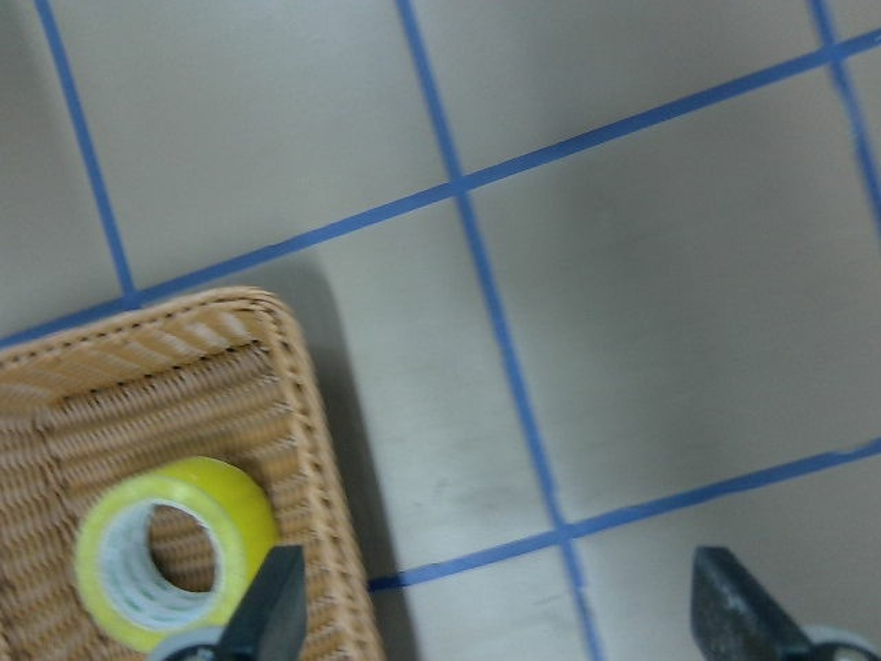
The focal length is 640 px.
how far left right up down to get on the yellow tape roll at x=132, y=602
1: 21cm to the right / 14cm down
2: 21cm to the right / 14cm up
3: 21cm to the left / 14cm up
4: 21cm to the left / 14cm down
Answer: 4
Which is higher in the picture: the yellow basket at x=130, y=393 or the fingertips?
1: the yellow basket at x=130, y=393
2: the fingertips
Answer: 1
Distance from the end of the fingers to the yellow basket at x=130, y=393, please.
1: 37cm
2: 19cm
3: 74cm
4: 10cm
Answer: 1
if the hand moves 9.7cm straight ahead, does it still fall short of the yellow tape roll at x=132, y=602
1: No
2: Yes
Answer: 2
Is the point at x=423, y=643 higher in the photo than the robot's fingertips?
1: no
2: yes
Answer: 1
